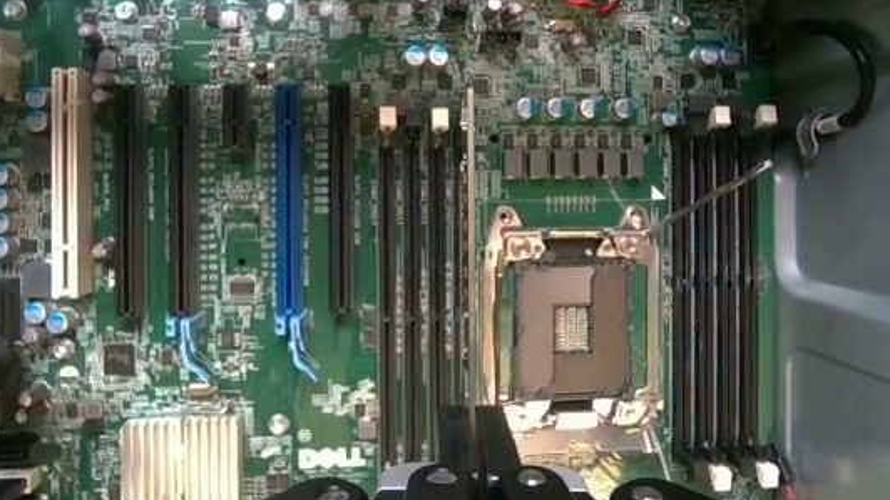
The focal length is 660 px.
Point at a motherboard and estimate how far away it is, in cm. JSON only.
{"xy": [296, 221], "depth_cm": 25.9}
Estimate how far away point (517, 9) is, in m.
0.26
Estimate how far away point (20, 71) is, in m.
0.25
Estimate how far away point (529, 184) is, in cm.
27.5
